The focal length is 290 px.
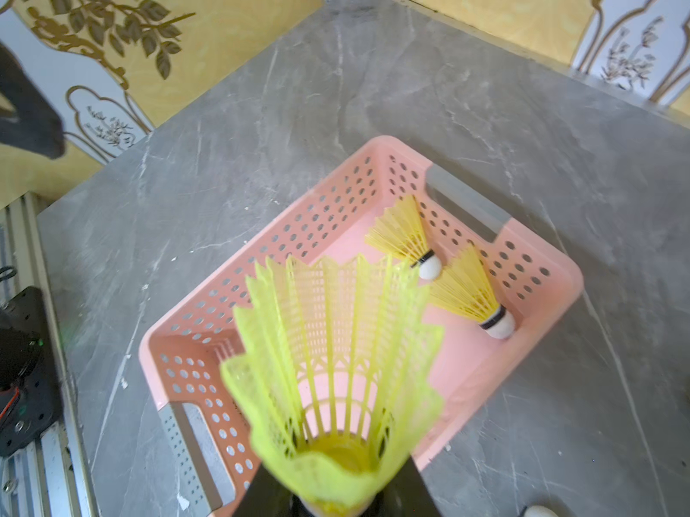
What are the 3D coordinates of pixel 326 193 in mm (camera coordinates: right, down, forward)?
(-18, -61, 292)

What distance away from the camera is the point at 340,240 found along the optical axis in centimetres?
34.9

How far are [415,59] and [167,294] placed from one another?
48.9 centimetres

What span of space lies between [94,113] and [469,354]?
0.66 meters

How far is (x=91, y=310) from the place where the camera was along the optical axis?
37.6 cm

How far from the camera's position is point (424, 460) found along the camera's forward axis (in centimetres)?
18.0

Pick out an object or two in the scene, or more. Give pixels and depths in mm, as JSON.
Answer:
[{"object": "held shuttlecock", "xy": [335, 358], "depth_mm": 99}]

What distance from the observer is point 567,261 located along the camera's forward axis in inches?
8.48

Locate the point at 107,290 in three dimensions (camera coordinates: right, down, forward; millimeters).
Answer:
(-328, 41, 385)

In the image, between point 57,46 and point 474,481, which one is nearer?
point 474,481

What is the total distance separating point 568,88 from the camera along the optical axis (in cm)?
39.1

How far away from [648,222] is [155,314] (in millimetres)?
553

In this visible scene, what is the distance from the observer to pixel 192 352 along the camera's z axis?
0.29 meters

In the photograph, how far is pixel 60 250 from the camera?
43.2 cm

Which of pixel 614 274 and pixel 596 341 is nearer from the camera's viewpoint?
pixel 596 341

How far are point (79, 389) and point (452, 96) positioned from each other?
1.959ft

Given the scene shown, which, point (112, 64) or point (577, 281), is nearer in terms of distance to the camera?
point (577, 281)

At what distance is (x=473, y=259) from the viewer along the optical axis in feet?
0.89
